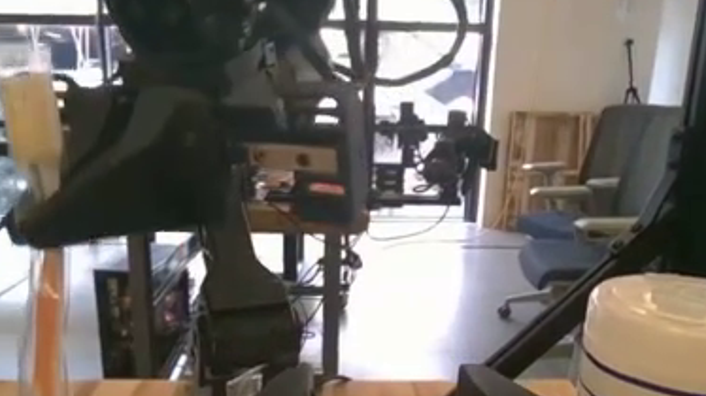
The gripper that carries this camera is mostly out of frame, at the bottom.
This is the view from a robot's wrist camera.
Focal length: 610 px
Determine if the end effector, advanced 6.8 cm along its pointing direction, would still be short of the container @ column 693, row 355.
Yes.

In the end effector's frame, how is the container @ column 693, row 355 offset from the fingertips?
Shift 0.159 m right, 0.078 m down and 0.161 m forward.

